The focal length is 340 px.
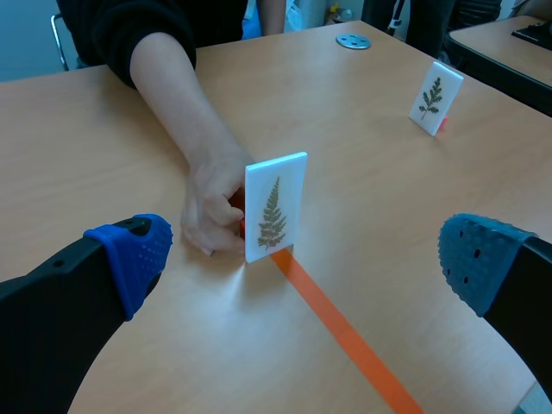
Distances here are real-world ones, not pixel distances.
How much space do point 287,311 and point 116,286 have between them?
0.227 meters

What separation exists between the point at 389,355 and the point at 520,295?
226 mm

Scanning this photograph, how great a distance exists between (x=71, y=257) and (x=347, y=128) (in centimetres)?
45.4

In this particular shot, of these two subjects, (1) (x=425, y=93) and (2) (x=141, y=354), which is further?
(1) (x=425, y=93)

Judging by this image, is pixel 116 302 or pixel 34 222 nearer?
pixel 116 302

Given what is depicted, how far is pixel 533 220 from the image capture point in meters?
0.416

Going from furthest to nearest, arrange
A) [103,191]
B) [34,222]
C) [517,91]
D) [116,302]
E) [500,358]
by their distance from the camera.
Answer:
1. [517,91]
2. [103,191]
3. [34,222]
4. [500,358]
5. [116,302]

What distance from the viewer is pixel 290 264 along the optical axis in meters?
0.330

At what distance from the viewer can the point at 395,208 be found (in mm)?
392

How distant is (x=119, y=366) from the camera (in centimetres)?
25.6

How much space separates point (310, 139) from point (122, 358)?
1.088ft

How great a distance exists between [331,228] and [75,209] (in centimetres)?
26.6

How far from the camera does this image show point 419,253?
0.354 m

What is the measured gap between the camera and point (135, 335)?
0.273m

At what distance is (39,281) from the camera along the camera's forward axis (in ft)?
0.211

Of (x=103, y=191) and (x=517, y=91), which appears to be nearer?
(x=103, y=191)

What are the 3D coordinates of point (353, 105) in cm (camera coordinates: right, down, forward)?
(11.7, -17.1, 53.4)

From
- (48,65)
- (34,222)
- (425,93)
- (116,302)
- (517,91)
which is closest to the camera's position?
(116,302)

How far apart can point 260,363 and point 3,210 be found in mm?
295

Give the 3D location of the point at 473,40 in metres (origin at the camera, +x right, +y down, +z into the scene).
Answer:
(0.479, -0.427, 0.828)

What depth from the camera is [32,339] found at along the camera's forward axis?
6.2 cm

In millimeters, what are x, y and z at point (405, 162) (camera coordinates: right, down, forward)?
(170, -68, 452)

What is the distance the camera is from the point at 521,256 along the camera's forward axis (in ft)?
0.264
